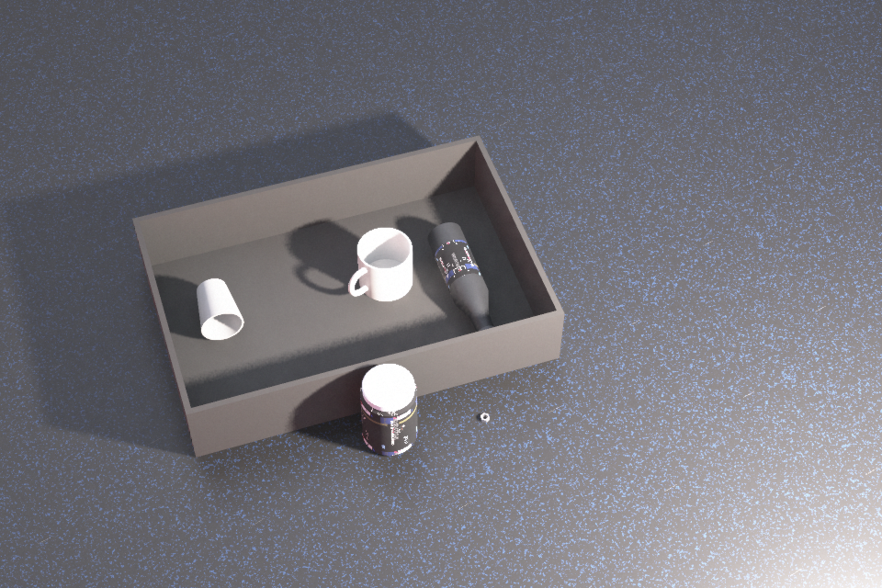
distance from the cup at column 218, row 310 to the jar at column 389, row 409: 1.2 ft
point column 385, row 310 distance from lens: 8.2 ft
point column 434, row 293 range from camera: 8.3 ft
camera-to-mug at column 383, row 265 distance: 8.4 ft
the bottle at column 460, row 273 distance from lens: 8.1 ft
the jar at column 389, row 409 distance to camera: 7.3 ft
